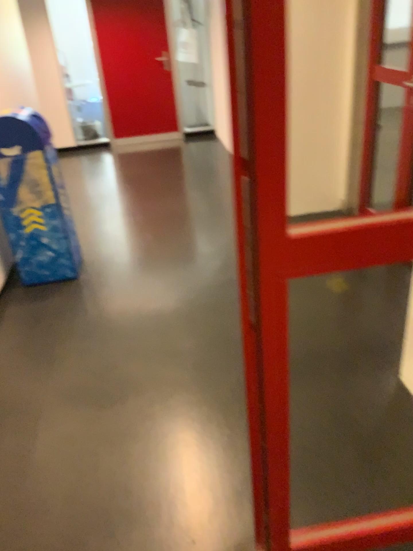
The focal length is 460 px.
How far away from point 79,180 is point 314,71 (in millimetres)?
2741

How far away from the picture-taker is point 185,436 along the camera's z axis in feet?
6.12

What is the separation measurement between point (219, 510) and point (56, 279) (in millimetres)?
2008

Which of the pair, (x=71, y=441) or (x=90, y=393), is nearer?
(x=71, y=441)

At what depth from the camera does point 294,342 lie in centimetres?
238

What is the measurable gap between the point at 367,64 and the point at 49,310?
256 cm

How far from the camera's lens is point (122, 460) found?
179 cm

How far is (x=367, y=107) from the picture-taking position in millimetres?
3078

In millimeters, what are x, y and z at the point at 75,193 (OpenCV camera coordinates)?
(-1291, -750, 4598)

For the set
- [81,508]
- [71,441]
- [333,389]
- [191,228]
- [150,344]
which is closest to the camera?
[81,508]

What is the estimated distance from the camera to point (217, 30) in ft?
2.54

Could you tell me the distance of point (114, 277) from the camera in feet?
10.2

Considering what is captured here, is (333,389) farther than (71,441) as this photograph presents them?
Yes

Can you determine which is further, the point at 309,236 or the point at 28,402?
the point at 28,402

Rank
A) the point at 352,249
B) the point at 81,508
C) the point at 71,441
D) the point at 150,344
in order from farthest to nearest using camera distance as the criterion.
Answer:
the point at 150,344
the point at 71,441
the point at 81,508
the point at 352,249

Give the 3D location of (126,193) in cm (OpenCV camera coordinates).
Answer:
(-78, -75, 461)

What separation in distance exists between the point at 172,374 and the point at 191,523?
0.76 meters

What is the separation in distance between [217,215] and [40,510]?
2.73 meters

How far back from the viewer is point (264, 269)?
931mm

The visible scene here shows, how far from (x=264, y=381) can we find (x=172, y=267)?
7.02 ft

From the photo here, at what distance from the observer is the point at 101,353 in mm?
2414

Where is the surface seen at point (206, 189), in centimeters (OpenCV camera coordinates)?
(1, -80, 466)

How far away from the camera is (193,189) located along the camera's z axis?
4.67 metres
